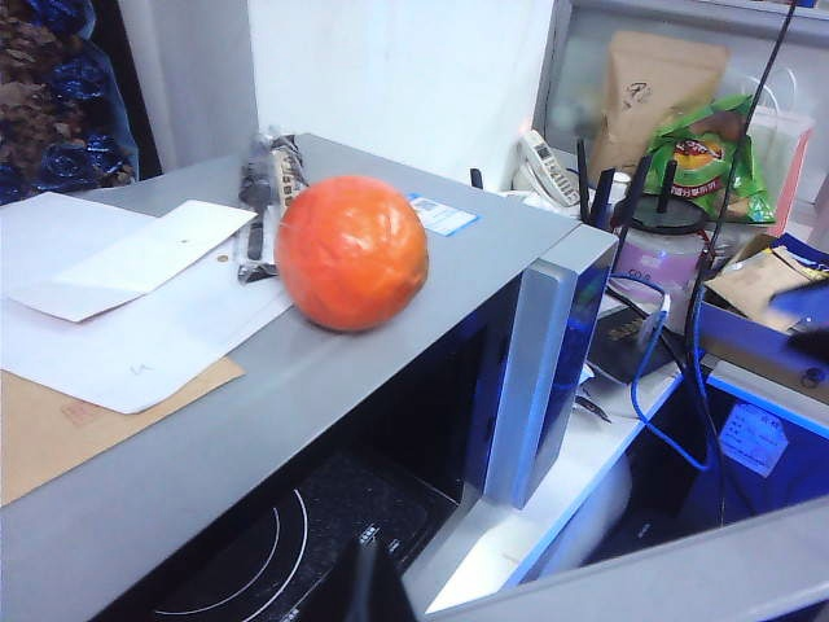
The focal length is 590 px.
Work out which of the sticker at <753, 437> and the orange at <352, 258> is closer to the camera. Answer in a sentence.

In the comparison between the sticker at <753, 437> and the orange at <352, 258>, the closer to the camera is the orange.

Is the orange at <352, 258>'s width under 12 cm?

Yes

